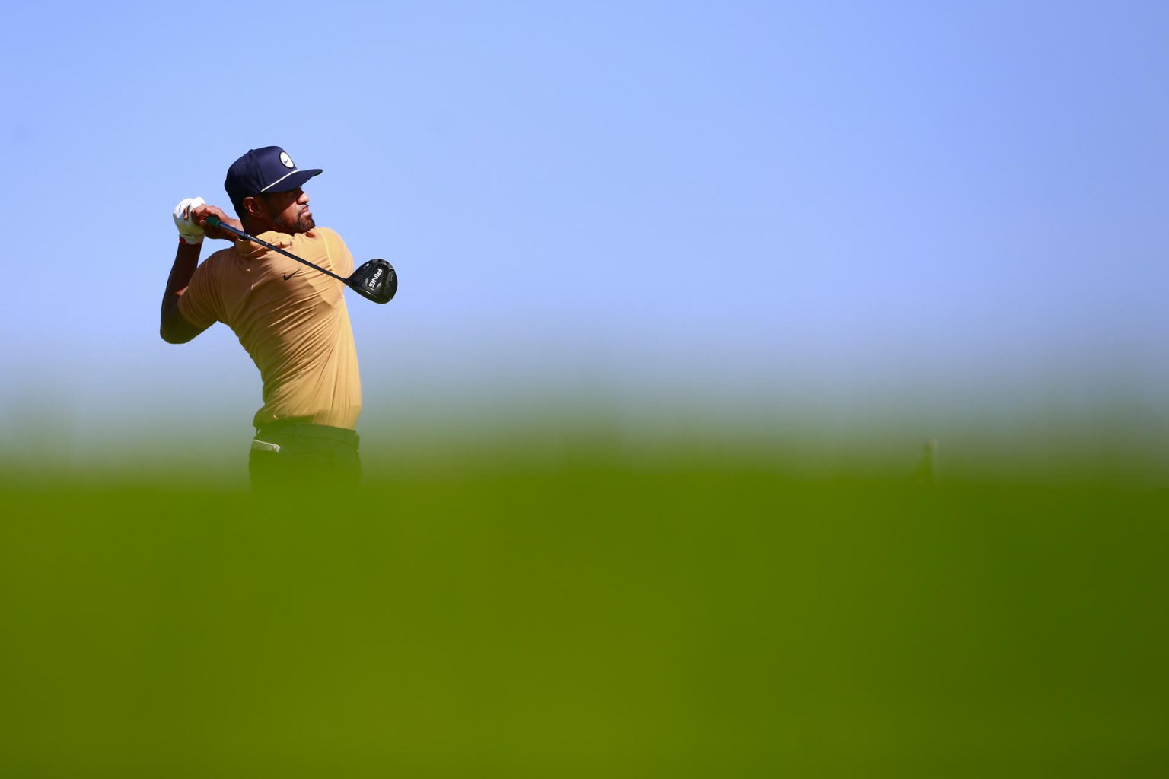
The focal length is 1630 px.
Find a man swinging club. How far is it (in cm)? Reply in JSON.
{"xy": [276, 316], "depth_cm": 429.1}
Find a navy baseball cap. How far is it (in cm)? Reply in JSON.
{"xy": [263, 174], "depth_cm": 452.2}
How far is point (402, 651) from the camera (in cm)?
198.2
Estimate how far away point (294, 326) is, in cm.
428.8
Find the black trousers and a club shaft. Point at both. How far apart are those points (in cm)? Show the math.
Black trousers: pixel (304, 458), depth ≈ 417.7 cm
Club shaft: pixel (268, 246), depth ≈ 421.0 cm
Offset across the image ≈ 55.6 cm
Depth offset = 421.0 - 417.7 = 3.3 cm
Total distance = sqrt(offset across the image^2 + depth offset^2) = sqrt(55.6^2 + 3.3^2) = 55.7 cm
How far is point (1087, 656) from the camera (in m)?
1.966
